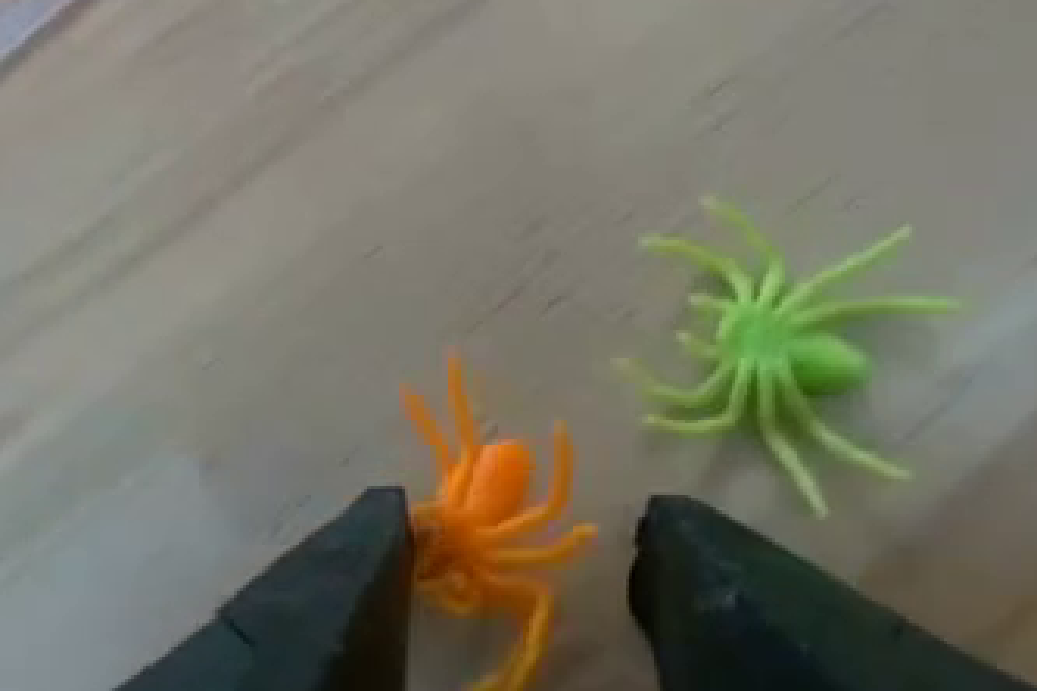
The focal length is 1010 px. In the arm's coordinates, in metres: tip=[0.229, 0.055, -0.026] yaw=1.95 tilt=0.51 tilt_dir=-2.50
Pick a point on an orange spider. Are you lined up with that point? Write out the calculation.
Orange spider: at (496, 515)
Where the gripper would land: (548, 543)
Error right in the image ≈ -0.005 m
Error up in the image ≈ 0.003 m
Image right, in the arm's axes = (cos(yaw), sin(yaw)) = (cos(1.95), sin(1.95)) = (-0.370, 0.929)
Image up, in the arm's axes = (-sin(yaw), cos(yaw)) = (-0.929, -0.370)
Move = error right × image right + error up × image up = -0.005 × (-0.370, 0.929) + 0.003 × (-0.929, -0.370) = (-0.001, -0.006) m
New position = tip + move = (0.229, 0.055) + (-0.001, -0.006) = (0.228, 0.049) m
Length of the move = √((-0.001)² + (-0.006)²) = 0.006 m
Lined up (within 0.02 m)? 0.006 < 0.02, so yes
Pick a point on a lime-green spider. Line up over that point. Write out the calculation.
Lime-green spider: at (776, 359)
Where the gripper would land: (548, 543)
Error right in the image ≈ 0.025 m
Error up in the image ≈ 0.019 m
Image right, in the arm's axes = (cos(yaw), sin(yaw)) = (cos(1.95), sin(1.95)) = (-0.370, 0.929)
Image up, in the arm's axes = (-sin(yaw), cos(yaw)) = (-0.929, -0.370)
Move = error right × image right + error up × image up = 0.025 × (-0.370, 0.929) + 0.019 × (-0.929, -0.370) = (-0.027, 0.016) m
New position = tip + move = (0.229, 0.055) + (-0.027, 0.016) = (0.202, 0.071) m
Length of the move = √((-0.027)² + 0.016²) = 0.031 m
Already lined up (within 0.02 m)? 0.031 ≥ 0.02, so no
